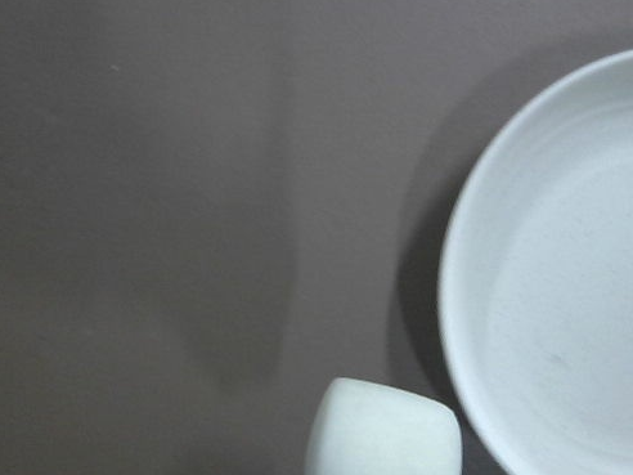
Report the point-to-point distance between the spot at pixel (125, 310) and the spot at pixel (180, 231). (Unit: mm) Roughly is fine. 41
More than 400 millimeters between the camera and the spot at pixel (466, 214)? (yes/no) No.
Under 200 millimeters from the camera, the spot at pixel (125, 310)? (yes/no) No.
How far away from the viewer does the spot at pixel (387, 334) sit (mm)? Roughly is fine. 259
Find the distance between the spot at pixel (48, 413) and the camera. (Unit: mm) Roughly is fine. 254
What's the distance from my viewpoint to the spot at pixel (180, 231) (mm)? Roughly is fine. 254
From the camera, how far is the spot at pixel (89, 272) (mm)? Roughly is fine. 254
